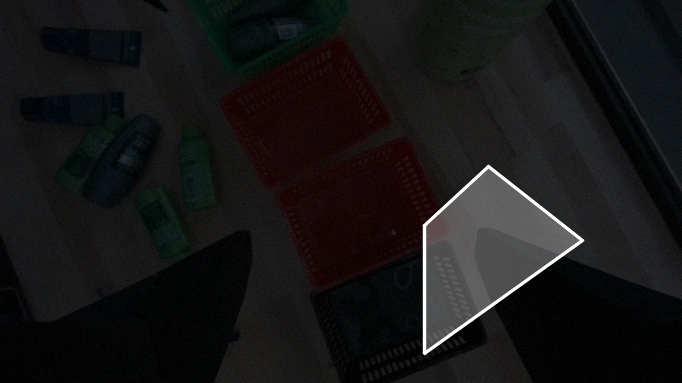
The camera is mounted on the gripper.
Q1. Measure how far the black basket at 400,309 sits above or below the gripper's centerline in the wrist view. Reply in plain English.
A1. Should be 8.4 inches down.

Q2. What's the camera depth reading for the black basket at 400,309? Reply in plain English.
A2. 15.7 inches.

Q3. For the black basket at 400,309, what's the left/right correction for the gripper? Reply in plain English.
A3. From here, 2.3 inches right.

